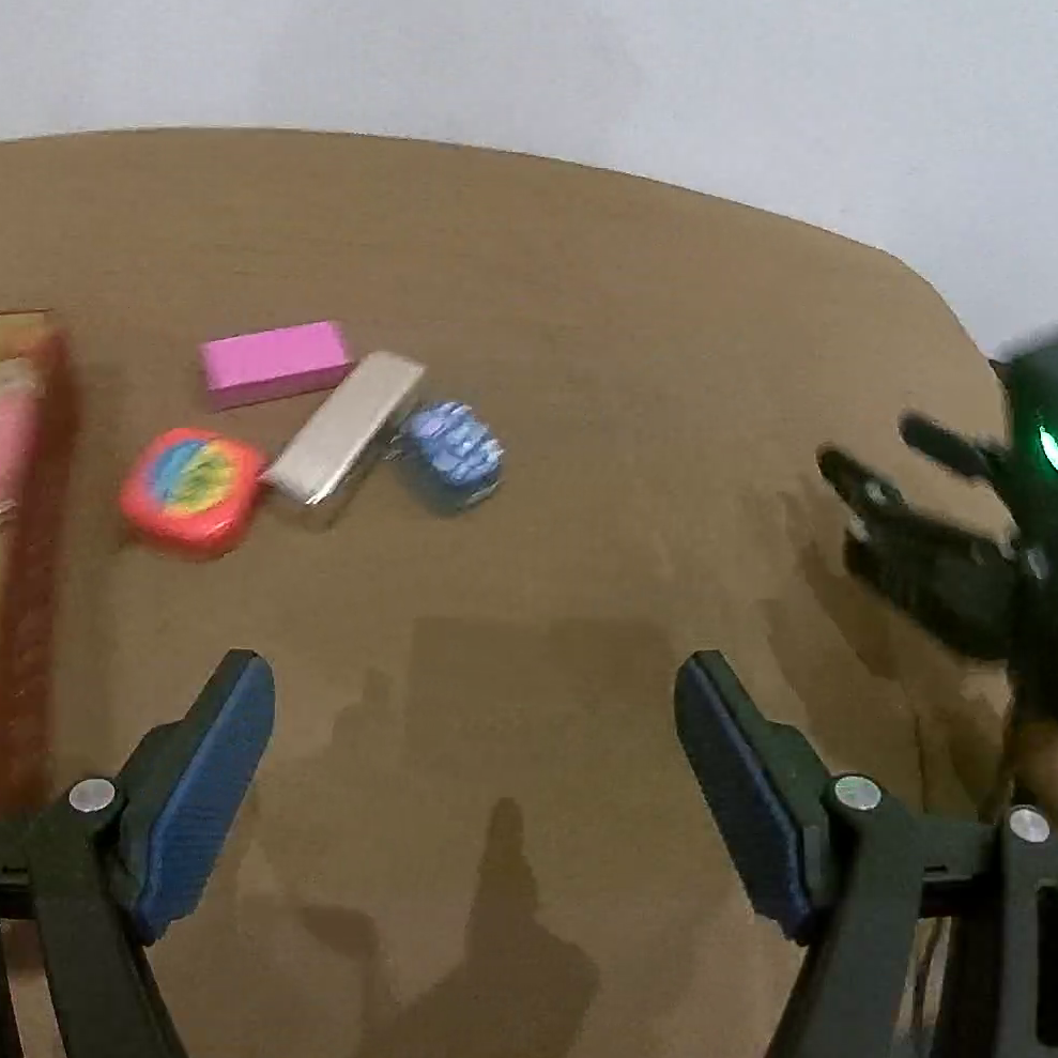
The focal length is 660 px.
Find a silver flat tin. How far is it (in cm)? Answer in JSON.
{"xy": [353, 438], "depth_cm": 24.9}
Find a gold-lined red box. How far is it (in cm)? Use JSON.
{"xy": [27, 553], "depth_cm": 18.5}
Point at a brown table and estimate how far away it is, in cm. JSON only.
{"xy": [588, 359], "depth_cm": 33.4}
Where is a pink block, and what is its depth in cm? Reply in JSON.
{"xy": [273, 363], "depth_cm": 26.6}
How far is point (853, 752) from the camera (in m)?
0.227
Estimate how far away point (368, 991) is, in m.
0.146
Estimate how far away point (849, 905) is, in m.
0.051
